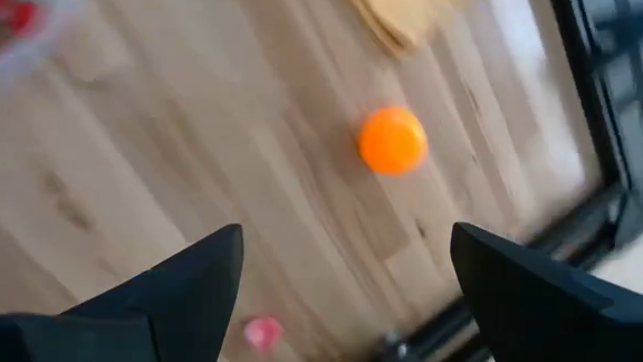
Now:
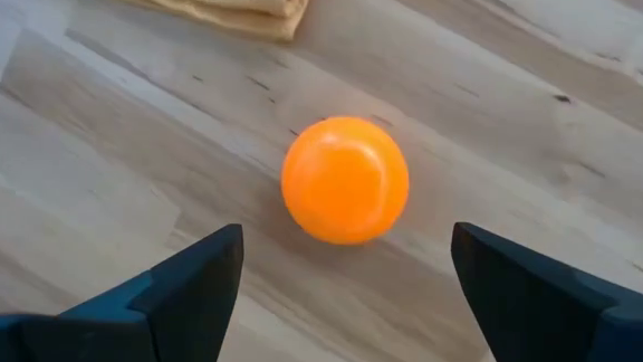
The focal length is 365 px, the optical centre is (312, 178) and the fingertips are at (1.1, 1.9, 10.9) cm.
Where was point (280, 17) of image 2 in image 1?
[403, 48]
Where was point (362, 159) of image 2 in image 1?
[413, 137]
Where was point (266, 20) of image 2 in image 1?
[396, 46]
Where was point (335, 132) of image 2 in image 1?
[400, 115]
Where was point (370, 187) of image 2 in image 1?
[410, 150]
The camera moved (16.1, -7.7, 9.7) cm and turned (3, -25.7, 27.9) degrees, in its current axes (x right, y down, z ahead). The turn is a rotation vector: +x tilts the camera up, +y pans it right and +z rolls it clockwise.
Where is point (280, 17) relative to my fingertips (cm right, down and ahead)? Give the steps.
Same point in image 1: (403, 48)
Lens distortion: small
Without the rotation = (403, 48) rotated by (-3, 25.7, -27.9) degrees = (512, -30)
Disparity in x = 512 - 280 = 232 px
Pixels from centre = 512 - 312 = 200 px
Depth = (focal length × move right - pixels from centre × move ahead) / disparity = (365 × 16.1 - 200 × 9.7) / 232 = (5876.5 - 1940) / 232 = 3936.5 / 232 = 17.0 cm
Right of the camera = (x - centre x) × depth / focal length = (280 - 312) × 17.0 / 365 = -1.5 cm
Down from the camera = (y - centre y) × depth / focal length = (17 - 178) × 17.0 / 365 = -7.5 cm
Offset = (right, down, depth) - fingertips = (-1.5, -7.5, 17.0) - (1.1, 1.9, 10.9) = (-2.6, -9.4, 6.1) cm
Would closing now pinch that exact spot? no
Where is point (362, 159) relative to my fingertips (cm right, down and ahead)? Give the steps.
Same point in image 1: (413, 137)
Lens distortion: small
Without the rotation = (413, 137) rotated by (-3, 25.7, -27.9) degrees = (582, 49)
Disparity in x = 582 - 362 = 220 px
Pixels from centre = 582 - 312 = 270 px
Depth = (focal length × move right - pixels from centre × move ahead) / disparity = (365 × 16.1 - 270 × 9.7) / 220 = (5876.5 - 2619) / 220 = 3257.5 / 220 = 14.8 cm
Right of the camera = (x - centre x) × depth / focal length = (362 - 312) × 14.8 / 365 = 2.0 cm
Down from the camera = (y - centre y) × depth / focal length = (159 - 178) × 14.8 / 365 = -0.8 cm
Offset = (right, down, depth) - fingertips = (2.0, -0.8, 14.8) - (1.1, 1.9, 10.9) = (0.9, -2.7, 3.9) cm
Would closing now pinch that exact spot? no
